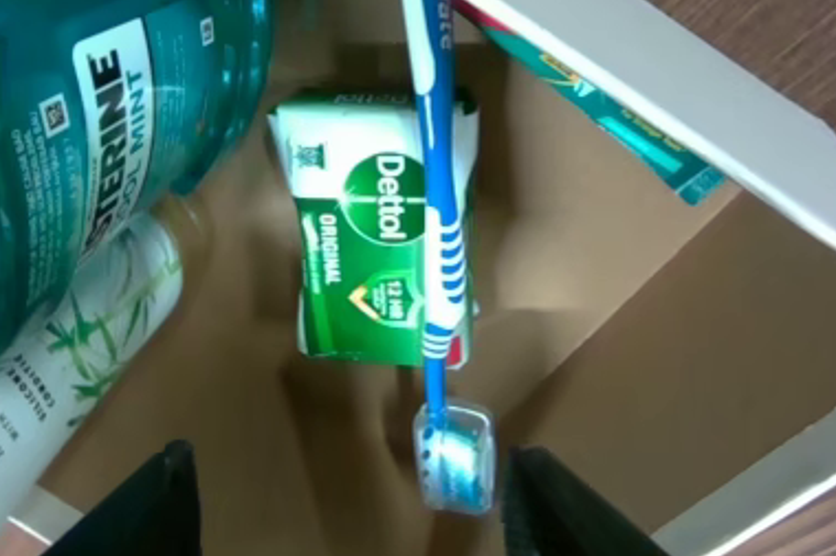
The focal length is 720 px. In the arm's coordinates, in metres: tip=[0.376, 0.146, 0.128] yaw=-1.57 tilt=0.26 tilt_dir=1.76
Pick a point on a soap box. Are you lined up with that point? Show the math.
Soap box: at (372, 256)
Where the gripper would land: (480, 149)
Error right in the picture ~ -0.028 m
Error up in the picture ~ -0.032 m
Picture right, in the arm's axes = (cos(yaw), sin(yaw)) = (cos(-1.57), sin(-1.57)) = (0.001, -1.000)
Picture up, in the arm's axes = (-sin(yaw), cos(yaw)) = (1.000, 0.001)
Move = error right * picture right + error up * picture up = -0.028 * (0.001, -1.000) + (-0.032) * (1.000, 0.001) = (-0.032, 0.028) m
Goal = tip + move = (0.376, 0.146) + (-0.032, 0.028) = (0.344, 0.174) m
Distance to move = sqrt((-0.032)**2 + 0.028**2) = 0.043 m
Lined up (within 0.02 m)? 0.043 >= 0.02, so no
